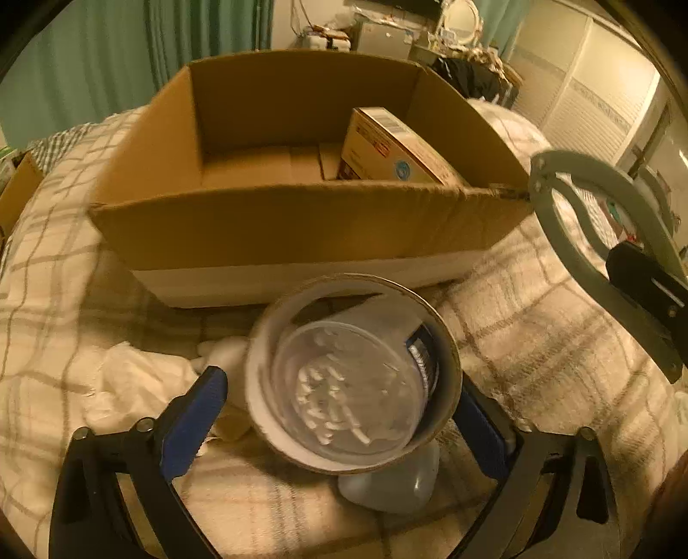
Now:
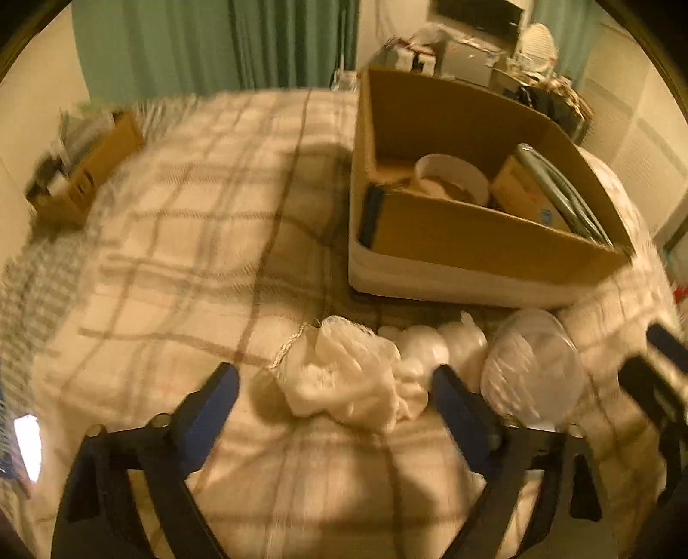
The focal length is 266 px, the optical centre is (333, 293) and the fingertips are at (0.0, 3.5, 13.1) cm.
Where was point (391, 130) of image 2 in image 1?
[218, 122]
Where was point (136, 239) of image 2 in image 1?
[15, 288]
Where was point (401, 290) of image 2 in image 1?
[206, 299]
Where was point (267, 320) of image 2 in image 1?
[82, 351]
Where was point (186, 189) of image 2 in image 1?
[47, 233]
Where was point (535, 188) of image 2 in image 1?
[383, 139]
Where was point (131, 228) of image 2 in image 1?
[12, 279]
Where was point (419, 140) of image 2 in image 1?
[261, 123]
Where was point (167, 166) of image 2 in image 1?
[37, 211]
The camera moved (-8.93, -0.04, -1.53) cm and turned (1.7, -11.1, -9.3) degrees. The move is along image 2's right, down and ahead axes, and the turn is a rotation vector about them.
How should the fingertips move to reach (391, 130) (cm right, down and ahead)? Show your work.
Match in image 1: (218, 122)
Lens distortion: too large to triangulate
Estimated depth ≈ 22.6 cm
Right of the camera ≈ 5.8 cm
Down from the camera ≈ -16.4 cm
From the fingertips = (right, down, depth) − fingertips = (5.8, -16.4, 22.6) − (0.0, 3.5, 13.1) = (5.8, -19.9, 9.5) cm
Between the fingers? no
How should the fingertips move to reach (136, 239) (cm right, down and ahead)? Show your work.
Match in image 1: (15, 288)
Lens distortion: too large to triangulate
Estimated depth ≈ 15.3 cm
Right of the camera ≈ -14.6 cm
Down from the camera ≈ -4.0 cm
From the fingertips = (right, down, depth) − fingertips = (-14.6, -4.0, 15.3) − (0.0, 3.5, 13.1) = (-14.6, -7.5, 2.2) cm
Between the fingers? no
